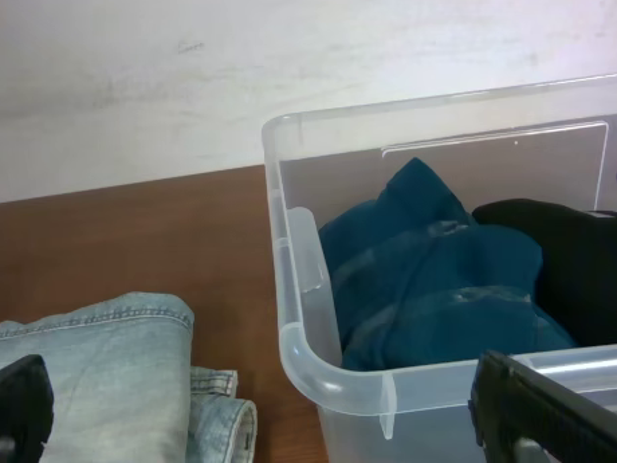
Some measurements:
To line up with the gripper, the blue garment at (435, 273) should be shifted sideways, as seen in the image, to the left.
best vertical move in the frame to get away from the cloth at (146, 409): up
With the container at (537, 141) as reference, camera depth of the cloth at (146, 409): closer.
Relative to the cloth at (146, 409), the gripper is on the right.
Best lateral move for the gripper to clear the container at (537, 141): left.
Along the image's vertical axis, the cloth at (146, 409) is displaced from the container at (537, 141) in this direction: down.
